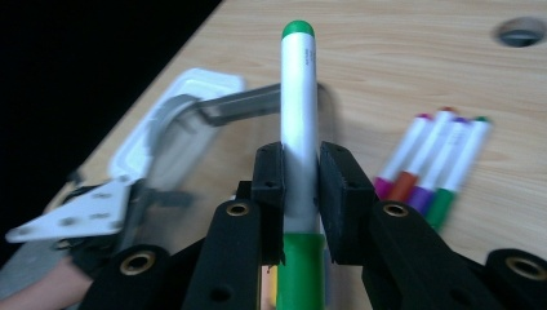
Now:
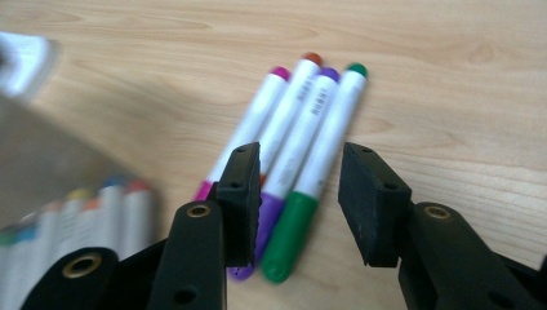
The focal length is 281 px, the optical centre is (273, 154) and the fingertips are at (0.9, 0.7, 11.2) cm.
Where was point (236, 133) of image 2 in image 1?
[398, 152]
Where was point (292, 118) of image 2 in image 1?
[437, 146]
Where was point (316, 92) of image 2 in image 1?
[453, 132]
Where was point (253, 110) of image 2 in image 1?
[407, 139]
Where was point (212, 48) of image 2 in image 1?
[368, 95]
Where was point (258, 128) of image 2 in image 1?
[412, 150]
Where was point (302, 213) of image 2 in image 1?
[445, 202]
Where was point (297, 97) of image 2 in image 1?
[439, 134]
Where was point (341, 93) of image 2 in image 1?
[473, 134]
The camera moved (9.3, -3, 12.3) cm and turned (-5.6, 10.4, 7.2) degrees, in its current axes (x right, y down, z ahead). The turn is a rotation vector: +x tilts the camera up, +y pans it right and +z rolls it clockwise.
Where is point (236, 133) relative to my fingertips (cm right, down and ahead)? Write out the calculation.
Same point in image 1: (398, 152)
Lens distortion: small
With the camera's turn undone = (398, 152) rotated by (5.6, -10.4, -7.2) degrees = (339, 114)
Shift in x = 339 - 236 = 103 px
Pixels from centre = 339 - 273 = 66 px
Depth = (focal length * move right - pixels from centre * move ahead) / shift = (281 * 9.3 - 66 * 12.3) / 103 = (2613.3 - 811.8) / 103 = 1801.5 / 103 = 17.5 cm
Right of the camera = (x - centre x) * depth / focal length = (236 - 273) * 17.5 / 281 = -2.3 cm
Down from the camera = (y - centre y) * depth / focal length = (133 - 154) * 17.5 / 281 = -1.3 cm
Offset = (right, down, depth) - fingertips = (-2.3, -1.3, 17.5) - (0.9, 0.7, 11.2) = (-3.2, -2.0, 6.3) cm
Between the fingers? no
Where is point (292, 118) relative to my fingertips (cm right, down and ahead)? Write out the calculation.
Same point in image 1: (437, 146)
Lens distortion: small
With the camera's turn undone = (437, 146) rotated by (5.6, -10.4, -7.2) degrees = (372, 104)
Shift in x = 372 - 292 = 80 px
Pixels from centre = 372 - 273 = 99 px
Depth = (focal length * move right - pixels from centre * move ahead) / shift = (281 * 9.3 - 99 * 12.3) / 80 = (2613.3 - 1217.7) / 80 = 1395.6 / 80 = 17.4 cm
Right of the camera = (x - centre x) * depth / focal length = (292 - 273) * 17.4 / 281 = 1.2 cm
Down from the camera = (y - centre y) * depth / focal length = (118 - 154) * 17.4 / 281 = -2.2 cm
Offset = (right, down, depth) - fingertips = (1.2, -2.2, 17.4) - (0.9, 0.7, 11.2) = (0.3, -2.9, 6.2) cm
Between the fingers? no
